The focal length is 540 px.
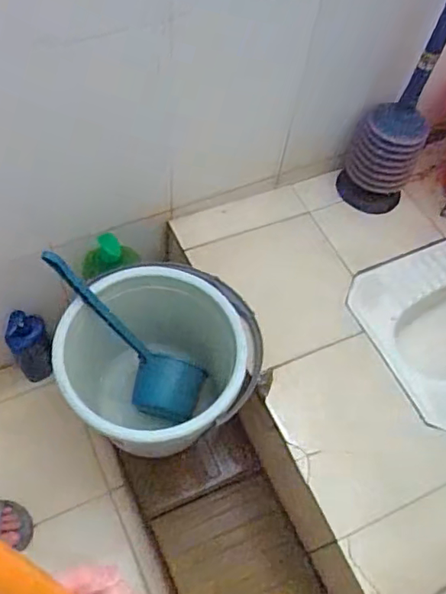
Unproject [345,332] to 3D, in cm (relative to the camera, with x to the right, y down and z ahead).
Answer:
(23.1, 6.7, 102.1)

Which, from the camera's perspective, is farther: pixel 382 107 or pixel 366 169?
pixel 366 169

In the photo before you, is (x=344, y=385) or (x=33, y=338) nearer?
(x=344, y=385)

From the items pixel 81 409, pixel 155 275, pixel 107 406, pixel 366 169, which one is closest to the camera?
pixel 81 409

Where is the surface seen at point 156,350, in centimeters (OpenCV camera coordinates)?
(-13.0, 10.4, 103.2)

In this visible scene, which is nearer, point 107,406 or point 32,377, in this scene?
point 107,406

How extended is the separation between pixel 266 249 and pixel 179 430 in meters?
0.45

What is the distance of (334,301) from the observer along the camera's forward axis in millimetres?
1050

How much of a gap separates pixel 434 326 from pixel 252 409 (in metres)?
0.41

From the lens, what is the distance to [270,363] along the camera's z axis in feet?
3.24

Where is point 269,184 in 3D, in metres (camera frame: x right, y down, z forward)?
(0.098, -0.239, 1.162)

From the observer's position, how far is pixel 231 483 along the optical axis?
107.1cm

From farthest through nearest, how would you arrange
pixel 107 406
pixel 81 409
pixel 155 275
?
1. pixel 107 406
2. pixel 155 275
3. pixel 81 409

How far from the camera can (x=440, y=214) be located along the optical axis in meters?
1.19

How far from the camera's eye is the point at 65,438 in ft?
4.09

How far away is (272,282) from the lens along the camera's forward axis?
1075 mm

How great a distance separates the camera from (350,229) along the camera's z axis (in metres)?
1.16

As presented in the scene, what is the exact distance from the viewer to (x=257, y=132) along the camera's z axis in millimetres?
1049

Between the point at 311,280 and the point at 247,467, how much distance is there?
40.1 centimetres

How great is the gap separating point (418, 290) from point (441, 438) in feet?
0.99

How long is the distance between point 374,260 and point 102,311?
0.57m

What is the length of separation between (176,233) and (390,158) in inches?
19.50

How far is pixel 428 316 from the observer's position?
1.08 m
